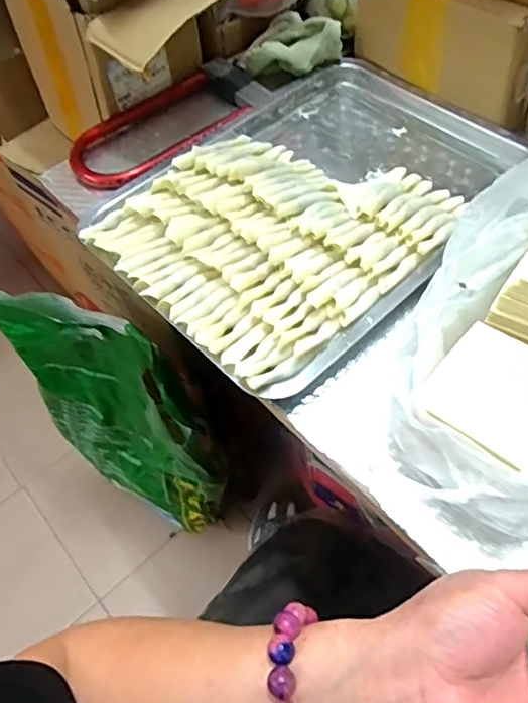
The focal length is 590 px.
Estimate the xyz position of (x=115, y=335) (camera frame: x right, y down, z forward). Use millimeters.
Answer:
(-192, -21, 760)

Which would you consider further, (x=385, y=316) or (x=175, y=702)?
(x=385, y=316)

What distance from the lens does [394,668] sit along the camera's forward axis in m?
0.28

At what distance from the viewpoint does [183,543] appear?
115.3cm

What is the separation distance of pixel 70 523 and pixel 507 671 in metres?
1.02

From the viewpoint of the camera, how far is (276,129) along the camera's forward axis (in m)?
0.65

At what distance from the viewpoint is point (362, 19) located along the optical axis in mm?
654

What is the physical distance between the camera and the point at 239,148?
60.8 centimetres

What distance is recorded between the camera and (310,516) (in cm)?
72.5

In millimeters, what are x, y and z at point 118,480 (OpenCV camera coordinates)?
(-244, 216, 997)

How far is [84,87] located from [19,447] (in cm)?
83.4

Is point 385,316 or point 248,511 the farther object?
point 248,511

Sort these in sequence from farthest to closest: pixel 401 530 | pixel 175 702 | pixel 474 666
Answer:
pixel 401 530 → pixel 175 702 → pixel 474 666

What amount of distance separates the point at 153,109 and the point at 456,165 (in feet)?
1.16

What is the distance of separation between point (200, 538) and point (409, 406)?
34.46 inches

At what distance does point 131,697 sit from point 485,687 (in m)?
0.18

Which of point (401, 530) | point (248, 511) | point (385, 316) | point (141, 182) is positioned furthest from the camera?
point (248, 511)

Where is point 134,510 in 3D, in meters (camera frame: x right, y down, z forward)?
(-0.253, 0.309, 1.166)

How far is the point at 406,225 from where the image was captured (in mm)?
513

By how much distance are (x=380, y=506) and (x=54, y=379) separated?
0.63 m

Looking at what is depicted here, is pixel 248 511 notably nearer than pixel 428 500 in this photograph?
No

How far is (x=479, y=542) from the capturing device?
394mm

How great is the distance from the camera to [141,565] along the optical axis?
3.740 ft
